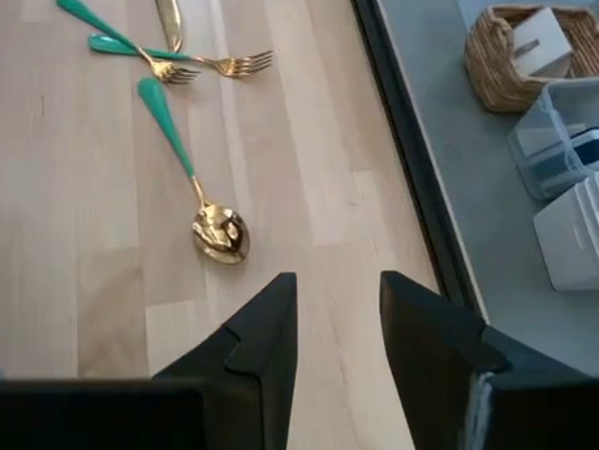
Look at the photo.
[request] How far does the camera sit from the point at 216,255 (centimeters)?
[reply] 32.8
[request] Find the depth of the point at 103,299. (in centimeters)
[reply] 31.4
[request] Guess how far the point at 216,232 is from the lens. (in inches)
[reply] 13.0
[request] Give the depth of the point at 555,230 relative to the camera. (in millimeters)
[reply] 1320
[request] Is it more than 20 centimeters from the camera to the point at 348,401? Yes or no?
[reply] Yes.
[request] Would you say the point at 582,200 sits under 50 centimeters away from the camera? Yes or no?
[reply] No.
